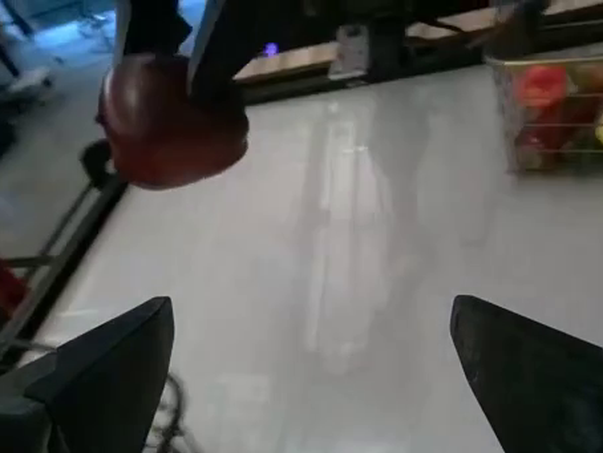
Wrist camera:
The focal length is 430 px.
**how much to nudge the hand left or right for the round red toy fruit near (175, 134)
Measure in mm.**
Just about 51 millimeters left.

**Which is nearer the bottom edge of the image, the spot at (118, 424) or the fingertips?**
The spot at (118, 424) is nearer the bottom of the image than the fingertips.

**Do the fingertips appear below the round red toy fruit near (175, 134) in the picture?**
Yes.

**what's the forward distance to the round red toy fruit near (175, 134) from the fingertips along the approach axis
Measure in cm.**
Looks like 8.9 centimeters.

